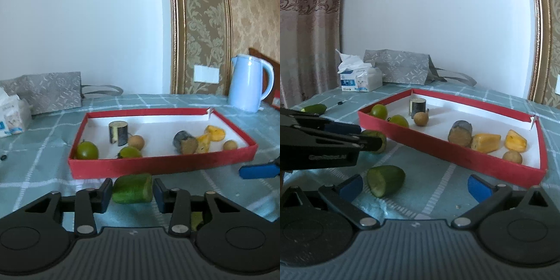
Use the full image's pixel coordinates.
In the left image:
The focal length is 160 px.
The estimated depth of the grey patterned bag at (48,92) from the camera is 17 in.
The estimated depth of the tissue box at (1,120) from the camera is 12 in.
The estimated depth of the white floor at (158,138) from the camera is 12 in.
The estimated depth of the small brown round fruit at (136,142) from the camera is 10 in.
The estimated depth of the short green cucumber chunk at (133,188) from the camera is 6 in.
